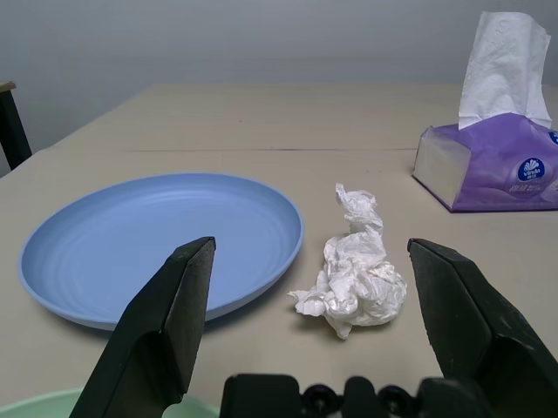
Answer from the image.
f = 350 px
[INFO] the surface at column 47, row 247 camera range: 23.4 centimeters
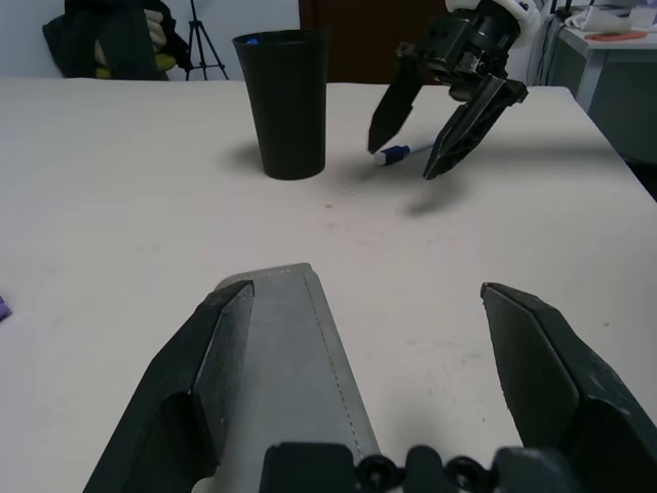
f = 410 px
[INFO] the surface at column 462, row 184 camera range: 34.5 centimeters
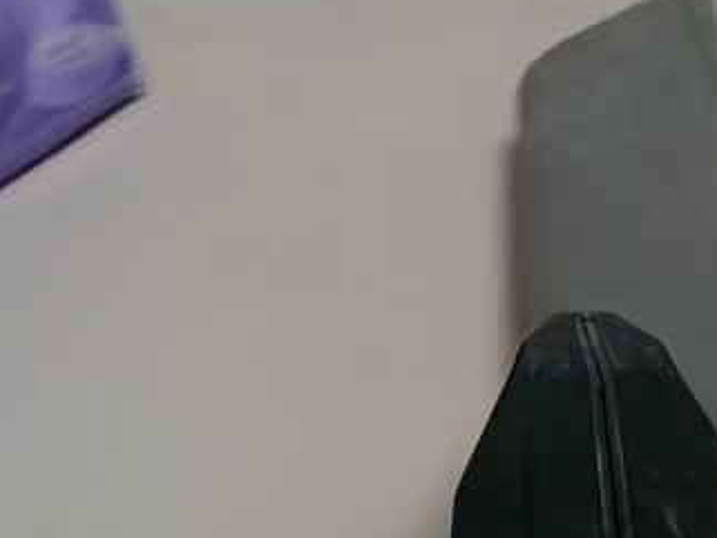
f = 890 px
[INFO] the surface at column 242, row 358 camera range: 19.0 centimeters
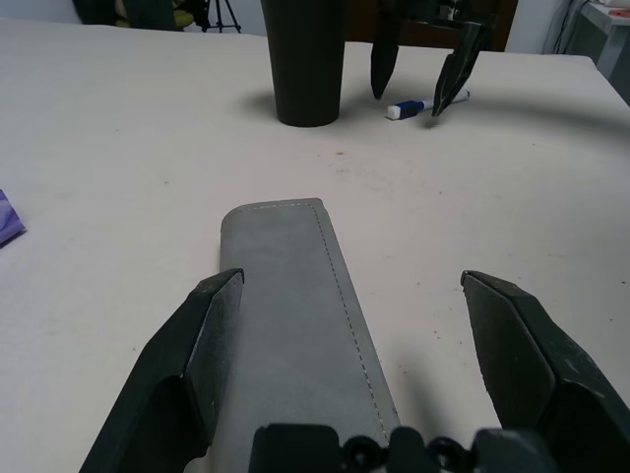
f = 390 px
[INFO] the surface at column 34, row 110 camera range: 39.8 centimeters
